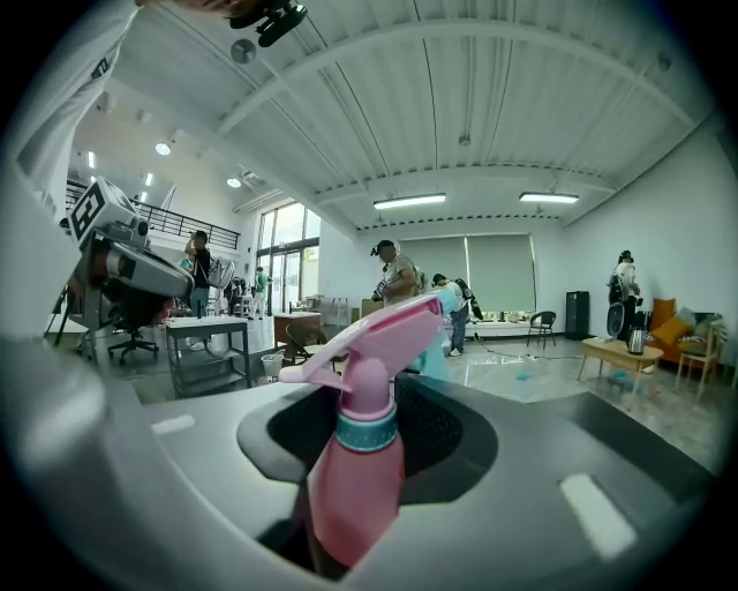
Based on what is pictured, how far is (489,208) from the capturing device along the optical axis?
3272 mm

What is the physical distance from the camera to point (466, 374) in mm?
2030

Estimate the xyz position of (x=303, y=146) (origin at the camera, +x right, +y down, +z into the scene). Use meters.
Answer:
(-0.871, -1.944, 1.866)

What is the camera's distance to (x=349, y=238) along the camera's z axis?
4.92 metres

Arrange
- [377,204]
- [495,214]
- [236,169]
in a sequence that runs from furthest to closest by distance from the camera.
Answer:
[236,169] → [495,214] → [377,204]

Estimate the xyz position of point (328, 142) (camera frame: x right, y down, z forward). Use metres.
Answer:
(-0.527, -1.919, 1.828)

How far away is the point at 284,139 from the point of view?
168.6cm

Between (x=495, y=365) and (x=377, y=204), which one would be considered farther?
(x=377, y=204)

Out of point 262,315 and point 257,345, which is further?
point 262,315

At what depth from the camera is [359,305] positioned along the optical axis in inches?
194.60

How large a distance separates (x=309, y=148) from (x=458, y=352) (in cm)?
397.8

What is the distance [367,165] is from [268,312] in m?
6.56

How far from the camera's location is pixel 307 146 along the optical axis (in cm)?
187.4

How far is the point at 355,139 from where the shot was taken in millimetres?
1792

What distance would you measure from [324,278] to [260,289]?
2.36 metres

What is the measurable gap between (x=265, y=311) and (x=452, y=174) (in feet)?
24.65

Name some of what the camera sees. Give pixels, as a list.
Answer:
- teal collar (367, 432)

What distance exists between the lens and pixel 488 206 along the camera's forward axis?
10.518 feet
